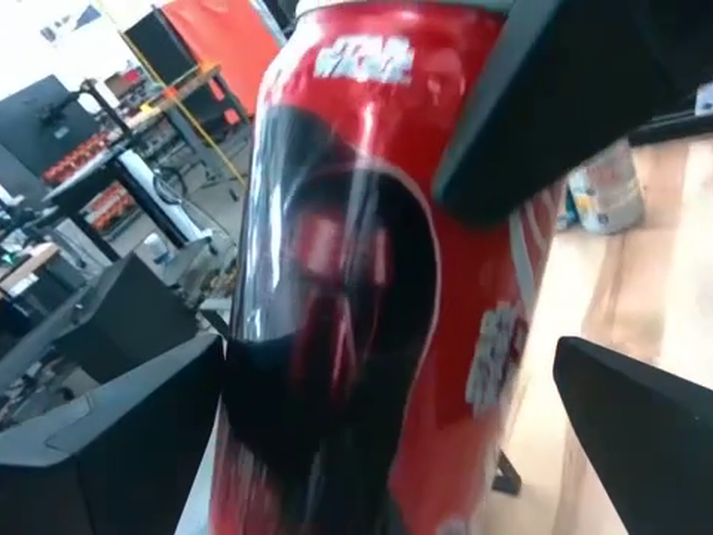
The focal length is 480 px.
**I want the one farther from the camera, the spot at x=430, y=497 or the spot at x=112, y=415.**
The spot at x=430, y=497.

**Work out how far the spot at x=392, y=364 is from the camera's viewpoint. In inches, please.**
3.2 inches.

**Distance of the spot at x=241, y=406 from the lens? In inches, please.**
3.6 inches.

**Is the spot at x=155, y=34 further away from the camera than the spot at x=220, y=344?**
Yes.

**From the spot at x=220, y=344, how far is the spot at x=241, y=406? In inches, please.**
0.6 inches.

